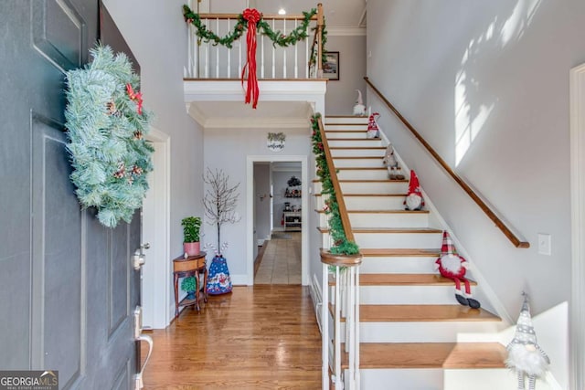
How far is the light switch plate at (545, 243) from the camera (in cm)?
169.8
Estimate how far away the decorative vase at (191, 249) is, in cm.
343.0
